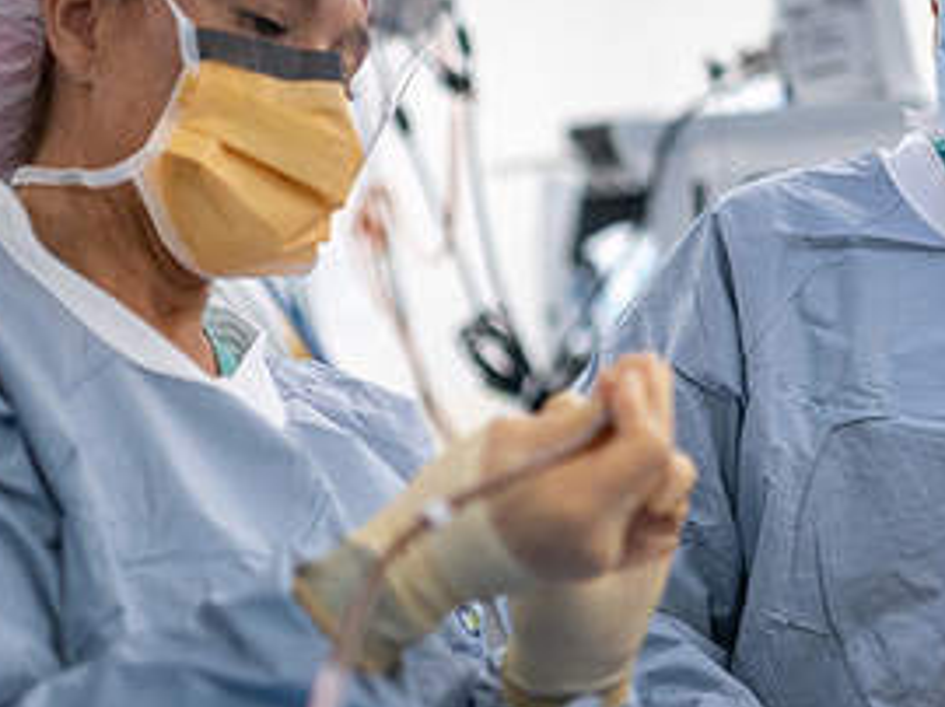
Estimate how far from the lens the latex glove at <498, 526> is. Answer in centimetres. 126
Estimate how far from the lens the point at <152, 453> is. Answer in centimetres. 140
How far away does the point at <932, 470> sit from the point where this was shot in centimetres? 171
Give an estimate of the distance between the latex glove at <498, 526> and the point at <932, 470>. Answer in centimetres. 51
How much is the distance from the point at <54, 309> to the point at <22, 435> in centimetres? 8
